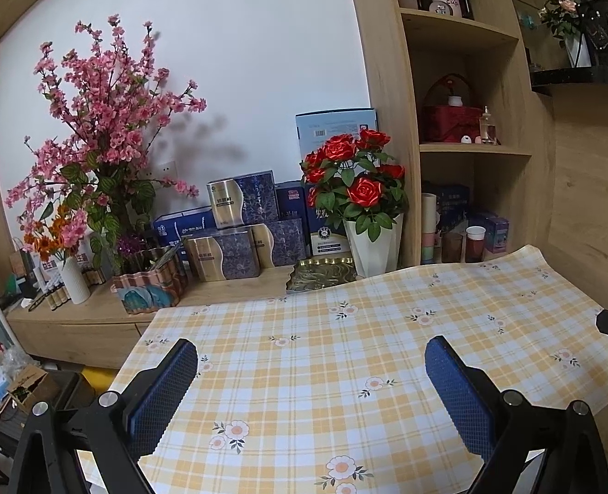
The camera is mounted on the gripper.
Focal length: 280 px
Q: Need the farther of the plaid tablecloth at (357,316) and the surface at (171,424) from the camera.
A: The plaid tablecloth at (357,316)
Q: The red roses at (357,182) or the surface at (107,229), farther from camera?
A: The surface at (107,229)
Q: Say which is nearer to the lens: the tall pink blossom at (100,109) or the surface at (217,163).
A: The tall pink blossom at (100,109)
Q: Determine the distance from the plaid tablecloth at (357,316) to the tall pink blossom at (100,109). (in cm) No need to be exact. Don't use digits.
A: Ninety-three centimetres
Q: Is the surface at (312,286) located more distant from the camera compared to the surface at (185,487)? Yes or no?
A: Yes
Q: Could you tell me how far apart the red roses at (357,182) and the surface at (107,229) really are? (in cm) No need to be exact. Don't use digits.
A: Ninety-three centimetres
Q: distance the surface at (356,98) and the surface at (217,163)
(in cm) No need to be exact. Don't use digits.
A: Fifty-six centimetres
